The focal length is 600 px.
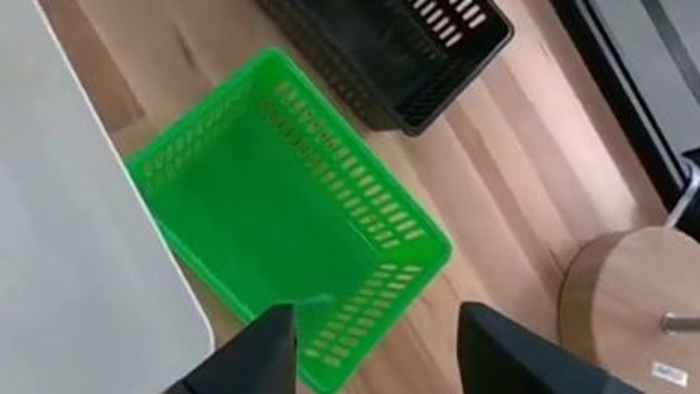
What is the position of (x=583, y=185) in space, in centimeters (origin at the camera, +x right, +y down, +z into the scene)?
(17.8, -0.9, 46.5)

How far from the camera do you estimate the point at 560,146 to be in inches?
18.32

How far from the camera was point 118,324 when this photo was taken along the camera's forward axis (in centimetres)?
30.9

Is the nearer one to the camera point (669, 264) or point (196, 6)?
point (196, 6)

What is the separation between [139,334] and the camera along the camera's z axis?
30.8 cm

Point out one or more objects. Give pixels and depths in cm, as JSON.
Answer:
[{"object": "black basket", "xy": [371, 4], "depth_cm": 41.7}, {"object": "green basket", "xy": [279, 216], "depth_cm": 36.1}]

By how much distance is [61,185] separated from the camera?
1.029 feet

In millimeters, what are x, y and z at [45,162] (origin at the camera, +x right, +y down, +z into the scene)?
(-164, -18, 313)

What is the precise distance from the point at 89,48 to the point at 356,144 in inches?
6.43

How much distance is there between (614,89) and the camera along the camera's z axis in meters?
0.485

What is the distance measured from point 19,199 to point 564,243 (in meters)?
0.364

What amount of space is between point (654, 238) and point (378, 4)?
0.261 meters

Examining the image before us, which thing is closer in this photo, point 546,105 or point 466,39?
point 466,39

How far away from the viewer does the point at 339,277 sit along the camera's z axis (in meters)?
0.368

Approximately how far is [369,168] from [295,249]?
0.226ft

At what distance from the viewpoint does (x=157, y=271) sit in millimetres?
266

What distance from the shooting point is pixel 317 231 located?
0.369 meters

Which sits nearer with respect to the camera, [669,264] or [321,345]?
[321,345]
